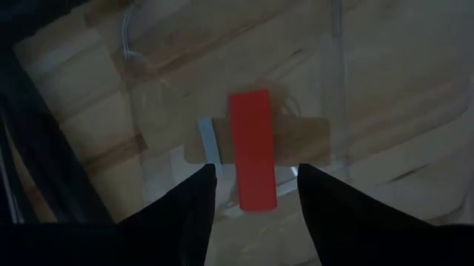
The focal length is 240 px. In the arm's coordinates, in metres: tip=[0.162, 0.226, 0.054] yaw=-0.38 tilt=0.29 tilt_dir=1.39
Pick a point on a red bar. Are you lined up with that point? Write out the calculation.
Red bar: at (252, 159)
Spot straight below the gripper: (258, 160)
Error right in the picture ≈ -0.004 m
Error up in the picture ≈ 0.000 m
Picture right, in the arm's axes = (cos(yaw), sin(yaw)) = (cos(-0.38), sin(-0.38)) = (0.929, -0.371)
Picture up, in the arm's axes = (-sin(yaw), cos(yaw)) = (0.371, 0.929)
Move = error right × picture right + error up × picture up = -0.004 × (0.929, -0.371) + 0.000 × (0.371, 0.929) = (-0.004, 0.001) m
New position = tip + move = (0.162, 0.226) + (-0.004, 0.001) = (0.158, 0.227) m
Length of the move = √((-0.004)² + 0.001²) = 0.004 m
Lined up (within 0.02 m)? 0.004 < 0.02, so yes
